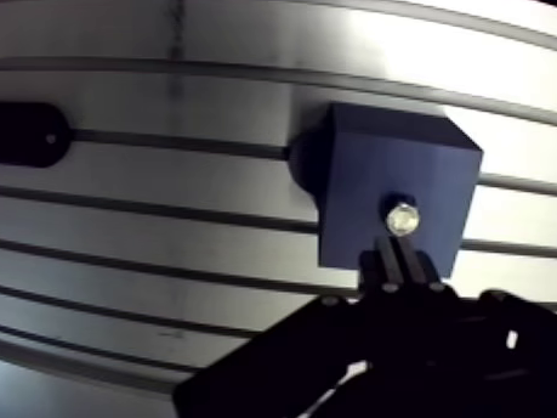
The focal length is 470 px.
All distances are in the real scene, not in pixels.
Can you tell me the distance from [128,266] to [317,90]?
0.636ft

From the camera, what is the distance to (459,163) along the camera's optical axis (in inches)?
8.44

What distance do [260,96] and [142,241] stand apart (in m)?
0.137

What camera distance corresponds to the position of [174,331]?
36.4 cm

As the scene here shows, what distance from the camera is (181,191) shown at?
0.311 metres

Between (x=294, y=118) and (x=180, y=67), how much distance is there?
8.0cm

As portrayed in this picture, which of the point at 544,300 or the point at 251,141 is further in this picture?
the point at 544,300

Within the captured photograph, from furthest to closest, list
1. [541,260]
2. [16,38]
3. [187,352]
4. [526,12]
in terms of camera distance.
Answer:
[187,352], [541,260], [16,38], [526,12]

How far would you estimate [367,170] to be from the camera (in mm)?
220

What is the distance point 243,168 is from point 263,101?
0.046 m

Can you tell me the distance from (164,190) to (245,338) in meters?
0.136

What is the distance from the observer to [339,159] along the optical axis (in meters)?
0.219

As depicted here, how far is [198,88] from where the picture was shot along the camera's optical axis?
0.280m

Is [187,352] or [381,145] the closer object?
[381,145]

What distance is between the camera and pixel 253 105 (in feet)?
0.925

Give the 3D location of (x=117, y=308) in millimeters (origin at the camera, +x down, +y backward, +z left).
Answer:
(80, -359, 133)

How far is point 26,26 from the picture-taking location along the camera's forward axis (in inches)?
10.55

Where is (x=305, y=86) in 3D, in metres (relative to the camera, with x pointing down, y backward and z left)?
(-0.073, -0.274, -0.016)

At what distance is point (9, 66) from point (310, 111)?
0.723ft

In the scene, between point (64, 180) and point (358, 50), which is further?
point (64, 180)

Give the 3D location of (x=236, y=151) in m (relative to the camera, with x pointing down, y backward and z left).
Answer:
(-0.037, -0.300, 0.028)

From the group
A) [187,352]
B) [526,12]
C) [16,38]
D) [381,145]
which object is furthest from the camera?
[187,352]

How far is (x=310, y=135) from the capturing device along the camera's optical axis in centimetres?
27.9
